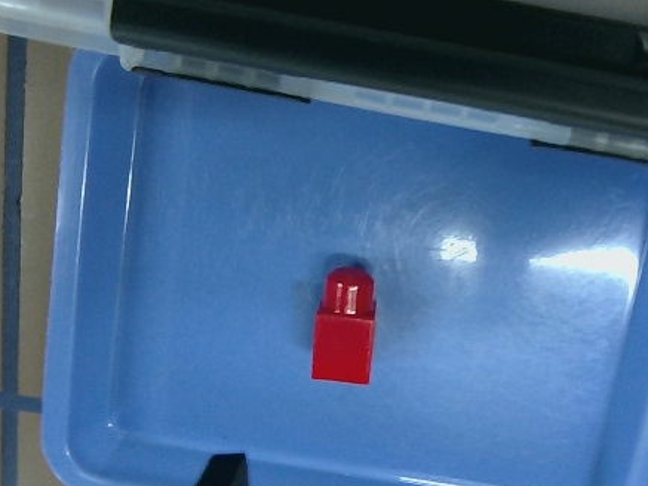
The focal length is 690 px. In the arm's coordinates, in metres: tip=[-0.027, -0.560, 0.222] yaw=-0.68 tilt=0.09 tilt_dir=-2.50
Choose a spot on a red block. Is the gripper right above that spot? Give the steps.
Red block: at (343, 338)
Where the gripper would land: (440, 242)
Gap right in the image ≈ -0.051 m
Gap up in the image ≈ -0.044 m
Image right, in the arm's axes = (cos(yaw), sin(yaw)) = (cos(-0.68), sin(-0.68)) = (0.778, -0.629)
Image up, in the arm's axes = (-sin(yaw), cos(yaw)) = (0.629, 0.778)
Move = gap right × image right + gap up × image up = -0.051 × (0.778, -0.629) + (-0.044) × (0.629, 0.778) = (-0.067, -0.002) m
Target = tip + move = (-0.027, -0.560) + (-0.067, -0.002) = (-0.094, -0.562) m
Distance to move = √((-0.067)² + (-0.002)²) = 0.067 m
Lined up (within 0.02 m)? 0.067 ≥ 0.02, so no
